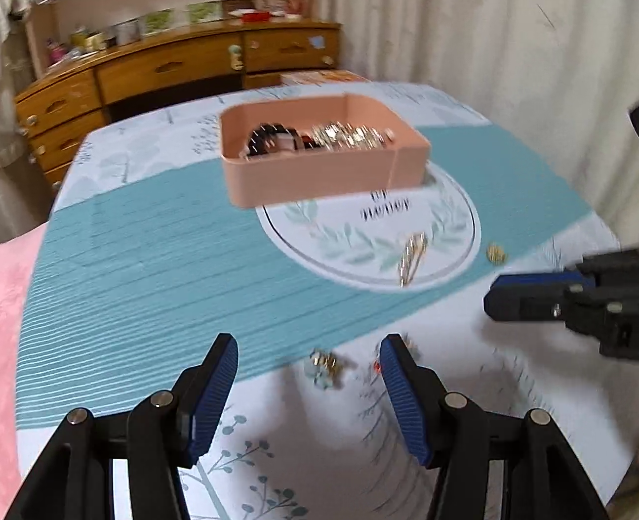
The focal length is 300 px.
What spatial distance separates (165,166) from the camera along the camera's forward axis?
0.938 ft

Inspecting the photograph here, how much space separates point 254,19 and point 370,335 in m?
1.194

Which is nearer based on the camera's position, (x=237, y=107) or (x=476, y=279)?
(x=476, y=279)

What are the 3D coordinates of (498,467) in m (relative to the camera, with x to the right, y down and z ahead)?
(0.106, 0.119, 0.122)

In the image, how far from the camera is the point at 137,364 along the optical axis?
0.152m

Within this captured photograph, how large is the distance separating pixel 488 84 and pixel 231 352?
669mm

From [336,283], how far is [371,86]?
1.468 ft

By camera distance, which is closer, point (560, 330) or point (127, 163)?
point (560, 330)

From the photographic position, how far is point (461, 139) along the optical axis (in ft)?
1.227

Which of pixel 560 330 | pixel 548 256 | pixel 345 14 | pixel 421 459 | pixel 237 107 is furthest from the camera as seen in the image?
pixel 345 14

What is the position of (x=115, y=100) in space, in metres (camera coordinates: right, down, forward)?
(-0.669, -0.537, 0.735)

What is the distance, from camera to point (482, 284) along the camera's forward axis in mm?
209

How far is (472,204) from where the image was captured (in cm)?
27.3

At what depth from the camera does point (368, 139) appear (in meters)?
0.293

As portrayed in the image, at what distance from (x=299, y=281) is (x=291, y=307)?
0.021m

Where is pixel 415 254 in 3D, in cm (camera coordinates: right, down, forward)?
(7.3, -0.4, 22.3)

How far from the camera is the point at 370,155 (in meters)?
0.236

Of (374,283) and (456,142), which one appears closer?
(374,283)

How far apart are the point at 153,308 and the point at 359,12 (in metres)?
1.094

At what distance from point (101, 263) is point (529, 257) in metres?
0.369

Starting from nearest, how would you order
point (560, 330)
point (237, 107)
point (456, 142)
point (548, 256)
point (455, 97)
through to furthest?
point (560, 330)
point (548, 256)
point (237, 107)
point (456, 142)
point (455, 97)

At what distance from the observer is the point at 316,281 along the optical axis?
20.1cm

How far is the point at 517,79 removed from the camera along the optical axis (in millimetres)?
398
